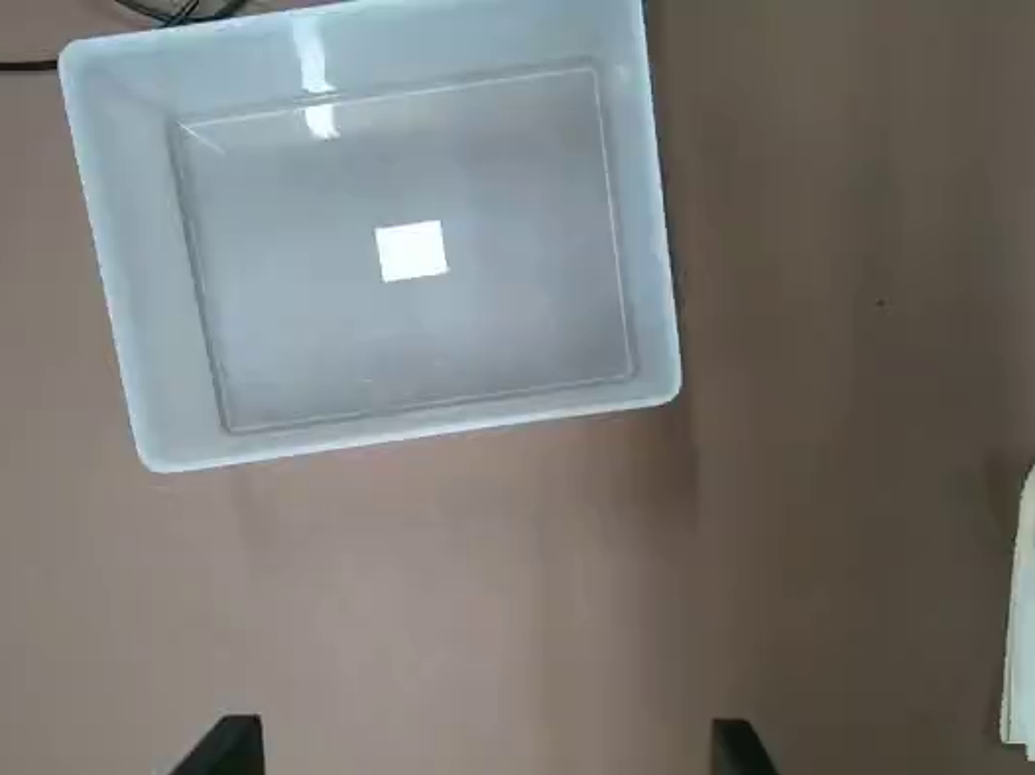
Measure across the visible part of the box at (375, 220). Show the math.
Physical span ≈ 32.1 cm
Opposite edges: (99, 259), (660, 181)
Span in pixels = √((660 − 99)² + (259 − 181)²) = 566 px
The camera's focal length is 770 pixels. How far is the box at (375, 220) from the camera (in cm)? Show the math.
Depth = focal length × physical span ÷ span in pixels = 770 × 32.1 ÷ 566 = 43.7 cm
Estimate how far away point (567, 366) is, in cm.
54.3
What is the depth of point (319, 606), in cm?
55.9
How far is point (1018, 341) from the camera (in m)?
0.534
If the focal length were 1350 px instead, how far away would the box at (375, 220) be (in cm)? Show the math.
Depth = focal length × physical span ÷ span in pixels = 1350 × 32.1 ÷ 566 = 76.6 cm
